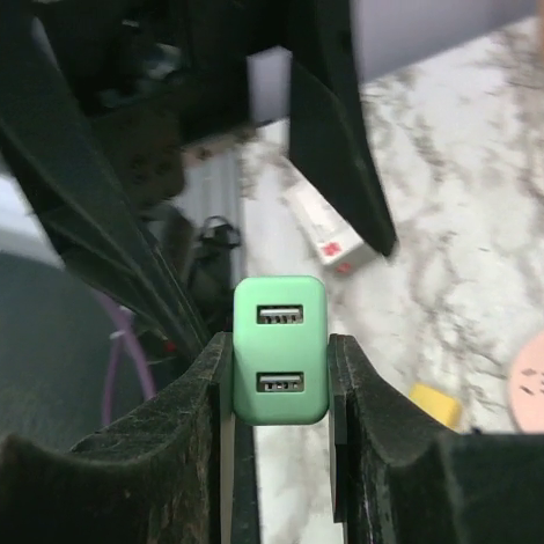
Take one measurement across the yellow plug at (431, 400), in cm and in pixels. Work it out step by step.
True size ~ 4.0 cm
Endpoints: (412, 389), (458, 417)
Size in the image = sqrt((458 - 412)**2 + (417 - 389)**2) = 54 px
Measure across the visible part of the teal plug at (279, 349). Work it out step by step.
True size ~ 3.9 cm
Endpoints: (278, 277), (281, 424)
Size in the image = sqrt((281 - 278)**2 + (424 - 277)**2) = 147 px
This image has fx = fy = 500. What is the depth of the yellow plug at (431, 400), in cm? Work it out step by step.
Distance = focal length * true size / size in the image = 500 * 4.0 / 54 = 37.0 cm
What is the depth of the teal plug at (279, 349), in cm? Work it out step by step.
Distance = focal length * true size / size in the image = 500 * 3.9 / 147 = 13.3 cm
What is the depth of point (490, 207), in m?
0.474
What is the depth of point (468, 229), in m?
0.472
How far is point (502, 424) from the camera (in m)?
0.384
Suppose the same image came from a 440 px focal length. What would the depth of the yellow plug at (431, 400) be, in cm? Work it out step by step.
Distance = focal length * true size / size in the image = 440 * 4.0 / 54 = 32.6 cm
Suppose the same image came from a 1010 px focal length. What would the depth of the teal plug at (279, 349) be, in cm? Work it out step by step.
Distance = focal length * true size / size in the image = 1010 * 3.9 / 147 = 26.8 cm
